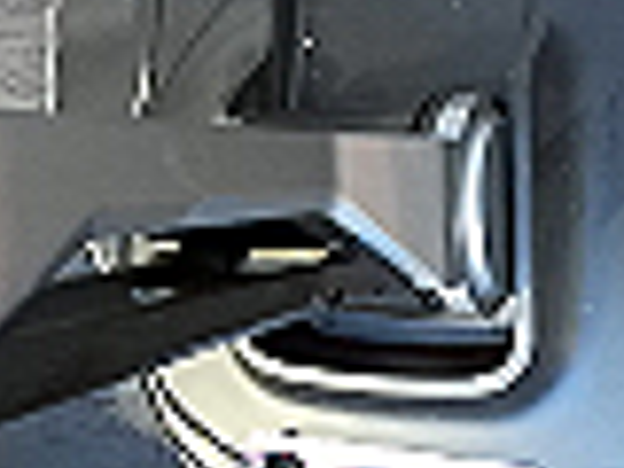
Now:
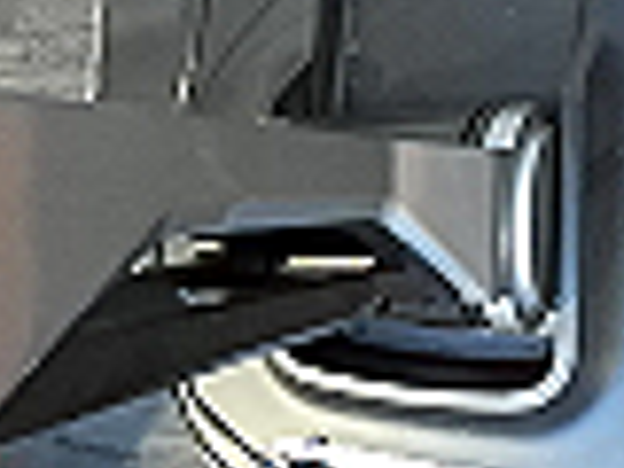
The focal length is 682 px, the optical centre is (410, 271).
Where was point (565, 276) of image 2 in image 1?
[520, 261]
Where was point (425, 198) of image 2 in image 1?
[371, 190]
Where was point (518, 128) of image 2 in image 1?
[463, 120]
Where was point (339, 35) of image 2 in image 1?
[293, 32]
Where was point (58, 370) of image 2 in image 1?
out of view
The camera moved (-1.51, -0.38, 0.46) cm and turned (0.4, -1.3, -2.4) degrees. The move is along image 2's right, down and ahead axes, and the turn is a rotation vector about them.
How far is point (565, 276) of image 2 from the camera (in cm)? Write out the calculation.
Same point in image 1: (520, 261)
Lens distortion: small
Corrected for the turn = (520, 261) rotated by (-0.4, 1.3, 2.4) degrees = (536, 271)
Shift in x = 536 - 565 = -29 px
Pixels from centre = 536 - 410 = 126 px
Depth = (focal length × move right - pixels from centre × move ahead) / shift = (682 × (-1.51) - 126 × 0.46) / (-29) = (-1029.82 - 57.96) / (-29) = -1087.78 / (-29) = 37.5 cm
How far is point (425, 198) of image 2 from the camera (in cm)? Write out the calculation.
Same point in image 1: (371, 190)
Lens distortion: small
Corrected for the turn = (371, 190) rotated by (-0.4, 1.3, 2.4) degrees = (390, 194)
Shift in x = 390 - 425 = -35 px
Pixels from centre = 390 - 410 = -20 px
Depth = (focal length × move right - pixels from centre × move ahead) / shift = (682 × (-1.51) - (-20) × 0.46) / (-35) = (-1029.82 - (-9.2)) / (-35) = -1020.62 / (-35) = 29.2 cm
